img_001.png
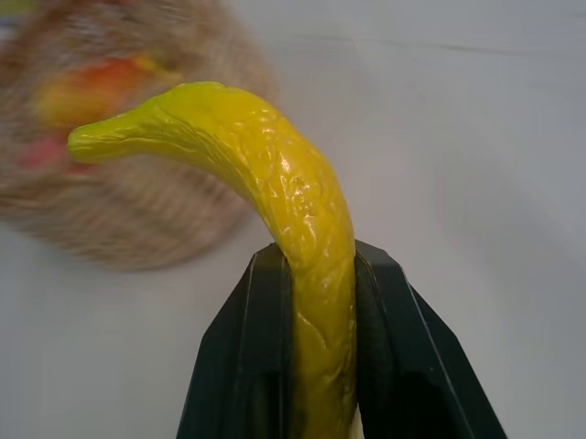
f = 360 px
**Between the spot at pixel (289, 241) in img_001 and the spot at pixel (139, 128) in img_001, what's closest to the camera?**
spot at pixel (289, 241) in img_001

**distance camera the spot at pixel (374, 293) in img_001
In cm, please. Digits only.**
6.6

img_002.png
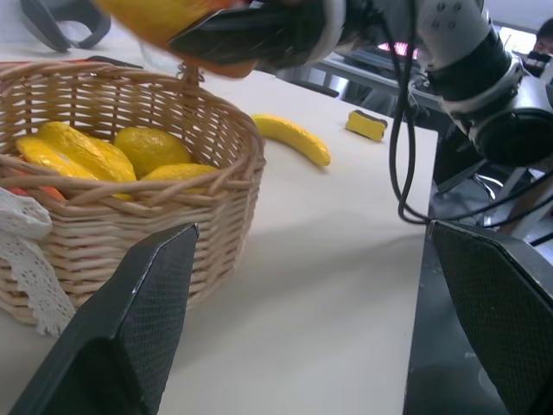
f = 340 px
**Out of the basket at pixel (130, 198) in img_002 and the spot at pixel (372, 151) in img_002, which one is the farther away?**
spot at pixel (372, 151) in img_002

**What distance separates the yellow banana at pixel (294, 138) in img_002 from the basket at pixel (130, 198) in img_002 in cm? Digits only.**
37.2

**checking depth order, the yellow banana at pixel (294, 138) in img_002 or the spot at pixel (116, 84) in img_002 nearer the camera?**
spot at pixel (116, 84) in img_002

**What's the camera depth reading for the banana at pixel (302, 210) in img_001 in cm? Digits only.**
7.7

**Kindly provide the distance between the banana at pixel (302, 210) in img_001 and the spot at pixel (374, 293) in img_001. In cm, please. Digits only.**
2.3

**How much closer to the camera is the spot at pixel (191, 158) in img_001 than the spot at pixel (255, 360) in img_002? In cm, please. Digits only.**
11.5

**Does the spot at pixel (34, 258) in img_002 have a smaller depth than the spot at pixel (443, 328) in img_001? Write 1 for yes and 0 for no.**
0

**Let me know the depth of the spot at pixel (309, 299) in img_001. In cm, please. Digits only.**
7.1

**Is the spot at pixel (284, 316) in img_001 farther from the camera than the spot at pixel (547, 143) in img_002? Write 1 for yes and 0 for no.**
0

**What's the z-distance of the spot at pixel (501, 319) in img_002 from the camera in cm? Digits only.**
6.9

